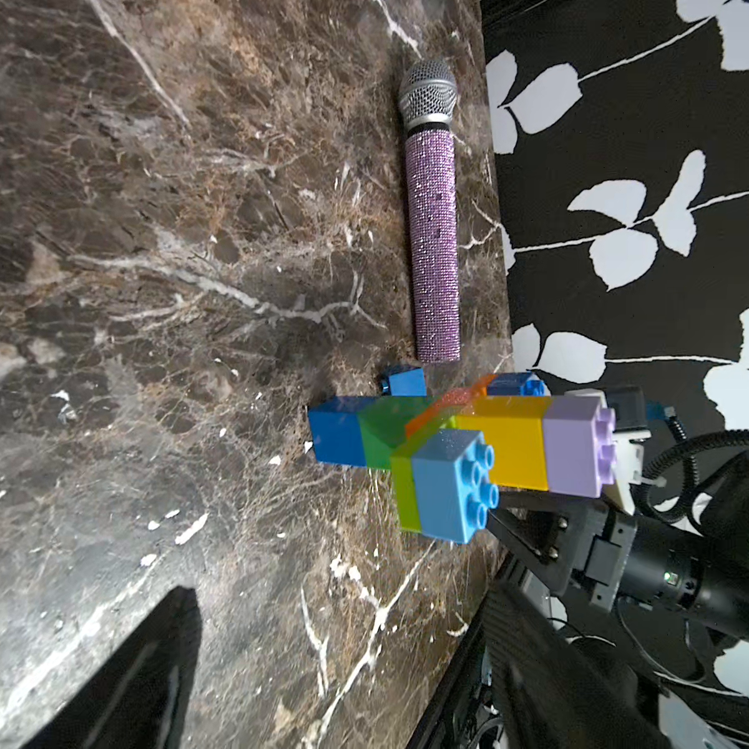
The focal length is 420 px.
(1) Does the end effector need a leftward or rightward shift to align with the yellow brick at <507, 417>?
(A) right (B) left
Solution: A
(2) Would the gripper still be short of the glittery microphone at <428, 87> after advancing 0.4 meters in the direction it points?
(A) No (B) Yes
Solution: A
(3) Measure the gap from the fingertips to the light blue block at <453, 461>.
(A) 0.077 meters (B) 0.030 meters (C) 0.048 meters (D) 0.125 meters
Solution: A
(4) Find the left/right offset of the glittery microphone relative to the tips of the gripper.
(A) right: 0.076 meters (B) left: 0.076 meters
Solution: A
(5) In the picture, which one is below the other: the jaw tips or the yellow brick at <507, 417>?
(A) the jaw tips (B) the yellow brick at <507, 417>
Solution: A
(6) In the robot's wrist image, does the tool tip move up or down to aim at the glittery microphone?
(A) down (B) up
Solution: B
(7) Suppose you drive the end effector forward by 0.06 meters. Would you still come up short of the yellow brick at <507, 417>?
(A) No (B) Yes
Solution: B
